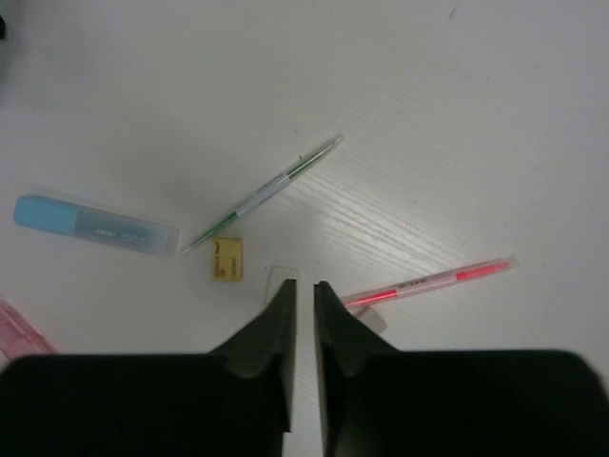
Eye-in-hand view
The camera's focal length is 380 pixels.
Input: Would the thin pink pen near [428, 282] have to shift right in the image to move horizontally toward the blue marker near [95, 225]?
Output: no
Input: Wiping the photo from its left edge toward its right edge, which gets reached sooner, the blue marker near [95, 225] or the thin pink pen near [428, 282]?
Output: the blue marker
